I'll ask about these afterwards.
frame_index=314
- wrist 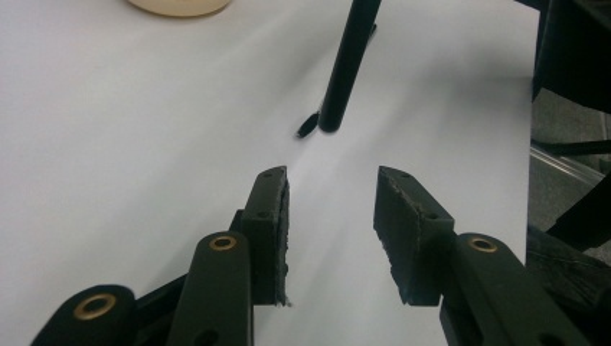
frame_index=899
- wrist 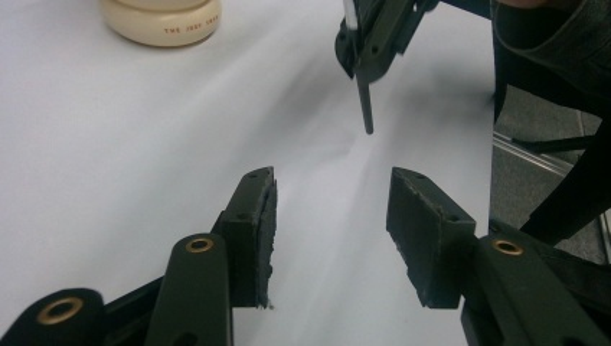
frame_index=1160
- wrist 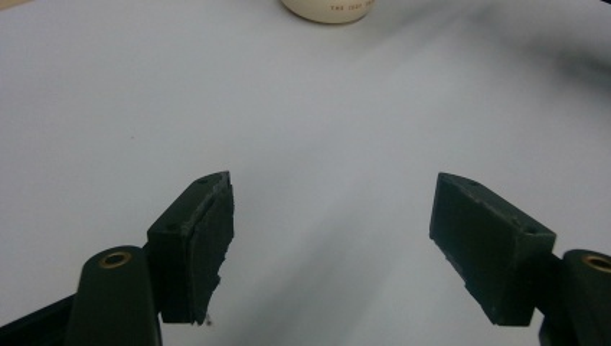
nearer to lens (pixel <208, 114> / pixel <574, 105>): Pixel <208, 114>
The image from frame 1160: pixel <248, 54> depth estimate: 26.8 centimeters
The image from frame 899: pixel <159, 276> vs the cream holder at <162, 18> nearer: Pixel <159, 276>
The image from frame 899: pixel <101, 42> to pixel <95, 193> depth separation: 7.9 centimeters
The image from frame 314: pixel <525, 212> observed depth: 20.9 centimeters
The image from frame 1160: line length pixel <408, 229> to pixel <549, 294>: 12.4 centimeters
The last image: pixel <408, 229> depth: 19.0 centimeters
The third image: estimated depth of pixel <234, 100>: 23.6 centimeters
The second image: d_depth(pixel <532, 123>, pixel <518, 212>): 26.4 centimeters
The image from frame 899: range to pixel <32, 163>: 19.0 centimeters
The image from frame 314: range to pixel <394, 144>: 22.0 centimeters
